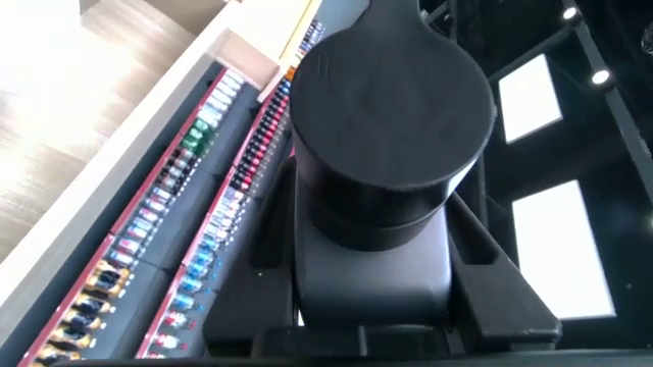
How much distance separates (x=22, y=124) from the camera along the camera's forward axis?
57.5 cm

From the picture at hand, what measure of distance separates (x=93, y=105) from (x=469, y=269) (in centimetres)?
78.4

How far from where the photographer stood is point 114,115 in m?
0.677

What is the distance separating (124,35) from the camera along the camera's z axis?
2.532 ft

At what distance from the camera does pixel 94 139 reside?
633 mm

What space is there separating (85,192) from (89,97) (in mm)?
325

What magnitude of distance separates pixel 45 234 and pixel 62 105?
1.143ft

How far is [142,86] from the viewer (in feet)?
2.434

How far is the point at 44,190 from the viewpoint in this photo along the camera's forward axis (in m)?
0.551

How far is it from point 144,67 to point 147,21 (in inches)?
5.96

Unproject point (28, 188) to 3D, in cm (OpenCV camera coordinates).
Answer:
(-48.5, 1.1, 53.9)

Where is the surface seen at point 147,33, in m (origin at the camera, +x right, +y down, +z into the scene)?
(-0.436, -0.365, 0.813)

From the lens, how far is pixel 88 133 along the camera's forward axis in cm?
63.1

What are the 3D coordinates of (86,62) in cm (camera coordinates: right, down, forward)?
(-49.8, -24.8, 69.0)

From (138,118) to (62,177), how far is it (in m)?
0.190

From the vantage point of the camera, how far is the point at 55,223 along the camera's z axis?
408 mm

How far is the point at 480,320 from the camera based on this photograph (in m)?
0.067
